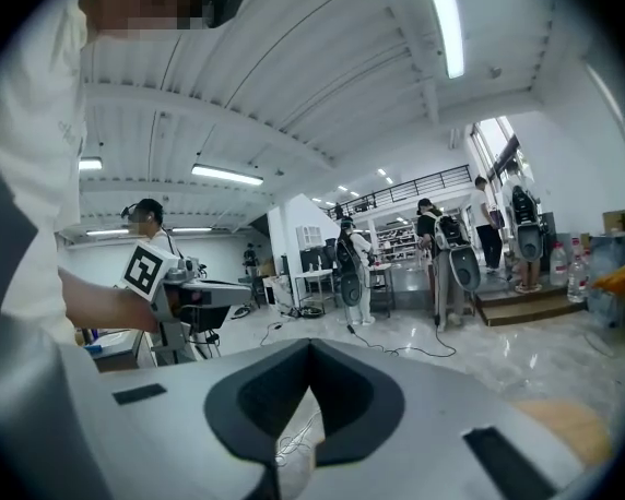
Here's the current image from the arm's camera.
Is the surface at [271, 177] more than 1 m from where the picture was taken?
Yes

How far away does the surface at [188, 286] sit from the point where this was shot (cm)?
About 18.3 cm

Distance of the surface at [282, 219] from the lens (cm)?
About 407.2 cm

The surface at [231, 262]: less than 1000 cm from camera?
Yes

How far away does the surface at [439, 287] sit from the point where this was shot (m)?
About 1.624 m

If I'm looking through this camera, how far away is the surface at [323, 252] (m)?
About 3.865 m

